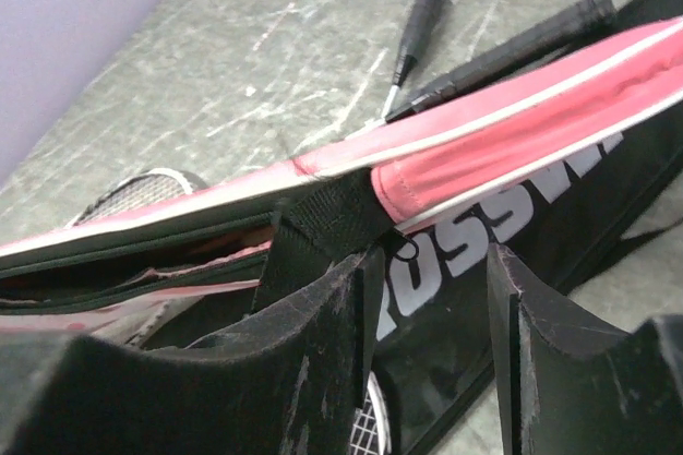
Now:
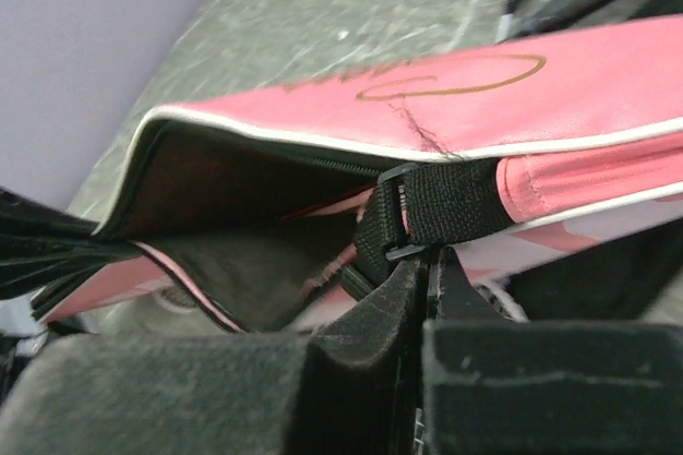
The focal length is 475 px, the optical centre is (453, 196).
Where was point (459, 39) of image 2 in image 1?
[354, 105]
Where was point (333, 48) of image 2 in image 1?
[239, 103]
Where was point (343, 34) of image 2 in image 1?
[250, 90]
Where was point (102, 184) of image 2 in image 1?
out of view
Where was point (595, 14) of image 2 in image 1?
[474, 91]
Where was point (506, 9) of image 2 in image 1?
[396, 81]
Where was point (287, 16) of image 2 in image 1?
[200, 69]
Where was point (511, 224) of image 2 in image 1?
moved
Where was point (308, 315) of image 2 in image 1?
hidden
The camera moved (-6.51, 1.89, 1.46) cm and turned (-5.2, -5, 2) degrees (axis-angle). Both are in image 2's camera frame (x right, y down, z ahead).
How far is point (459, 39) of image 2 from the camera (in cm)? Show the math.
Match in image 1: (354, 105)
Lens distortion: small
Without the rotation = (354, 105) rotated by (5.2, 5, -2) degrees = (391, 64)
Disparity in x = 391 - 459 = -68 px
Pixels from centre = 391 - 453 = -62 px
Depth = (focal length * move right - pixels from centre * move ahead) / disparity = (475 * (-6.51) - (-62) * 1.46) / (-68) = (-3092.25 - (-90.52)) / (-68) = -3001.73 / (-68) = 44.1 cm
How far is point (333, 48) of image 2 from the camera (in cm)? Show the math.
Match in image 1: (239, 103)
Lens distortion: small
Without the rotation = (239, 103) rotated by (5.2, 5, -2) degrees = (279, 68)
Disparity in x = 279 - 333 = -54 px
Pixels from centre = 279 - 453 = -174 px
Depth = (focal length * move right - pixels from centre * move ahead) / disparity = (475 * (-6.51) - (-174) * 1.46) / (-54) = (-3092.25 - (-254.04)) / (-54) = -2838.21 / (-54) = 52.6 cm
